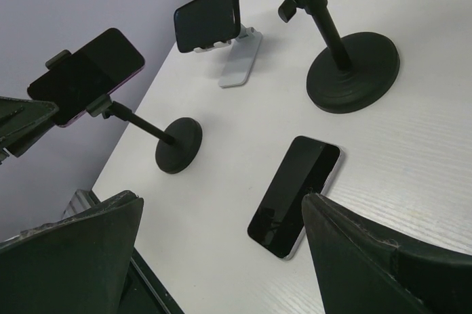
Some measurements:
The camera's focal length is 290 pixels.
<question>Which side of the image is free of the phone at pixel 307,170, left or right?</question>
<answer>Left.</answer>
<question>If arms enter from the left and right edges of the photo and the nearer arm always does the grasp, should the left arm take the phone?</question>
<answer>No.</answer>
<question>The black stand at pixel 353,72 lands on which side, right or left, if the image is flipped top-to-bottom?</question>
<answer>Right.</answer>
